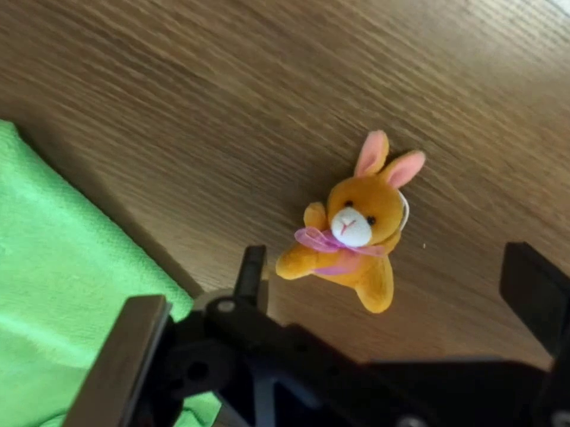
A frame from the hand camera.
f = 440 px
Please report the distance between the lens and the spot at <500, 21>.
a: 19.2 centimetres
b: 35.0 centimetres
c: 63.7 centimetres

a

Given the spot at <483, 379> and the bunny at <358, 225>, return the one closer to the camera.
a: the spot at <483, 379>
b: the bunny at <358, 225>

a

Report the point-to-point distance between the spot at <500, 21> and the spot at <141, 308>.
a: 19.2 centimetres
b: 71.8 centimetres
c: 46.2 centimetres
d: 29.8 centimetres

a

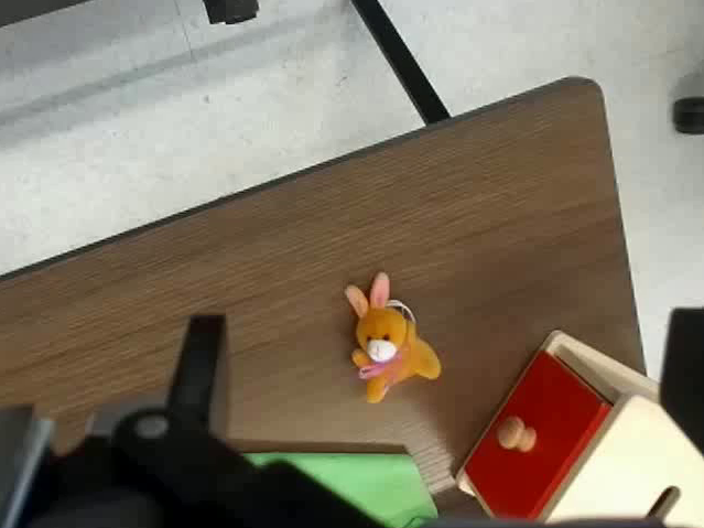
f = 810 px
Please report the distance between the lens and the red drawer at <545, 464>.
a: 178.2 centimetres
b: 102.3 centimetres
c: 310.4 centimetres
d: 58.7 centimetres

d

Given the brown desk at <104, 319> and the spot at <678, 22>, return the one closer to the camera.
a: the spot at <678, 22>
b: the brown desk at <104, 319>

b

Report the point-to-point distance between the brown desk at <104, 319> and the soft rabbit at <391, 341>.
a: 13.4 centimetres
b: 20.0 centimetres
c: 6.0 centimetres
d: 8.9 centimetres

b

